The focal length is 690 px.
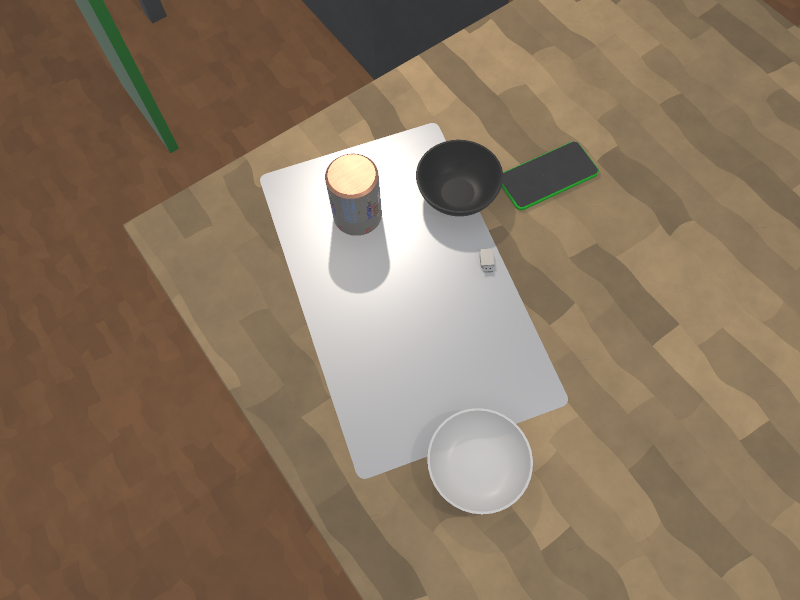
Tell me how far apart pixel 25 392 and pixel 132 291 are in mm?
388

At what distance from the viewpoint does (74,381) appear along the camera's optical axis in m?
1.895

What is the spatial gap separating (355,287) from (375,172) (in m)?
0.168

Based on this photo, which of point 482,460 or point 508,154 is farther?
point 508,154

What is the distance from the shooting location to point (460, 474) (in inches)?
34.94

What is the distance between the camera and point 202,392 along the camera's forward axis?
1.874 meters

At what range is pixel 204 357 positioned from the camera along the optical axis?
1915 millimetres

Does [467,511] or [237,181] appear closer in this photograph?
[467,511]

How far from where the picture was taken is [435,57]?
3.861 feet

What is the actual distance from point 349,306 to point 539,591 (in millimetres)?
446

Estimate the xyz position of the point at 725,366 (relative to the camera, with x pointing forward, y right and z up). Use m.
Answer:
(0.943, 0.443, -0.090)

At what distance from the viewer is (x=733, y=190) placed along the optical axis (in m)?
1.056

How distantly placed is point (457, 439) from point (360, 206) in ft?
1.124

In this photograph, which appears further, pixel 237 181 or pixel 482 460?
pixel 237 181

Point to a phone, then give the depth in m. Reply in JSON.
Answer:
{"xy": [548, 175], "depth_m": 1.065}

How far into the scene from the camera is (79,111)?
2.276 metres

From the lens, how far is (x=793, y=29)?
3.887 ft

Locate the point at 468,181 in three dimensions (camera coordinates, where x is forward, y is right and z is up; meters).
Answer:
(1.068, 0.106, 0.183)
